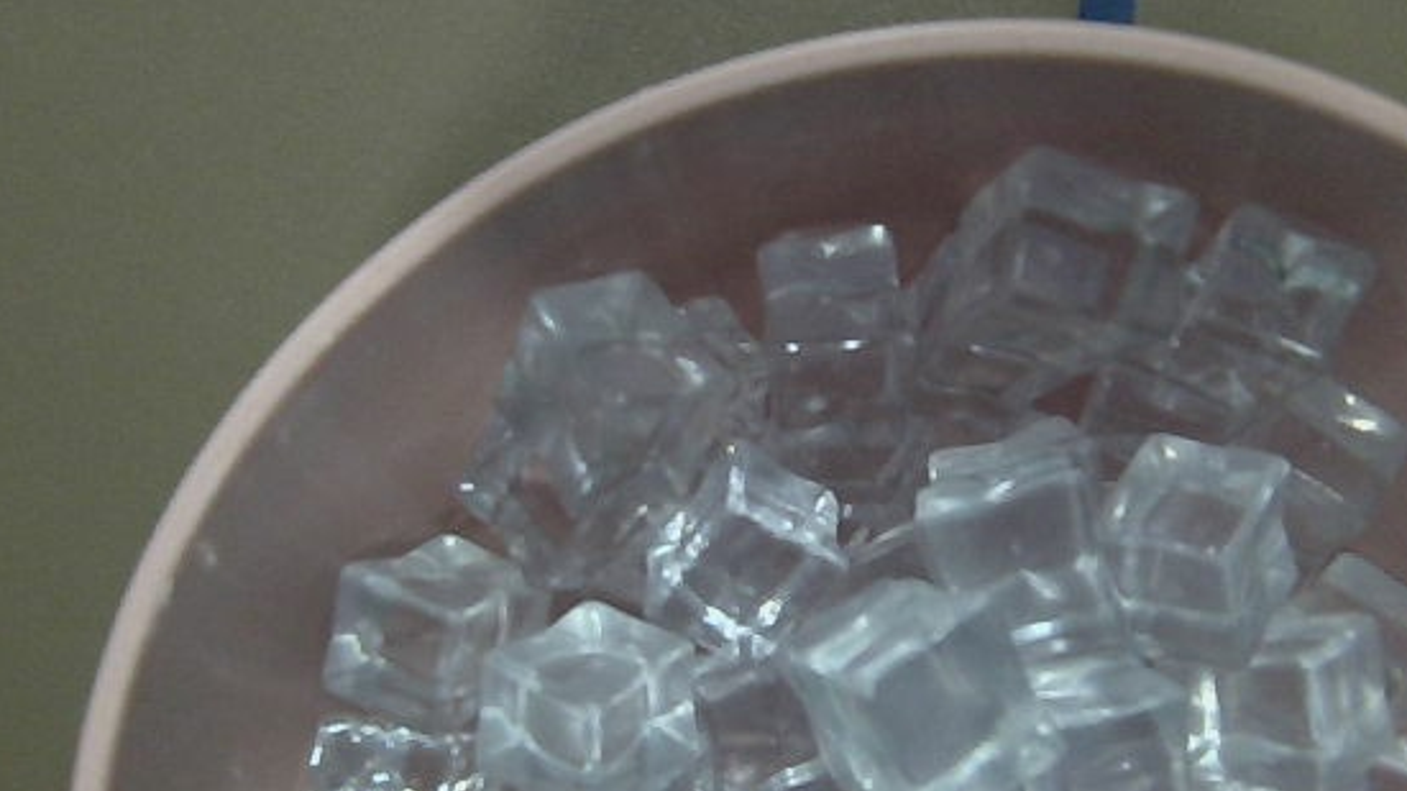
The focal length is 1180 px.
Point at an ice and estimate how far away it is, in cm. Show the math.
Location: (423, 618)
Edge pixels: (383, 715), (469, 544)
Apparent span = sqrt((469 - 383)^2 + (715 - 544)^2) = 191 px
True span: about 2.7 cm
Depth = focal length * true span / apparent span = 1180 * 2.7 / 191 = 16.7 cm
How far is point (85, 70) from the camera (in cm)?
21.0
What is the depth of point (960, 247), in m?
0.162
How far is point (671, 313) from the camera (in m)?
0.161
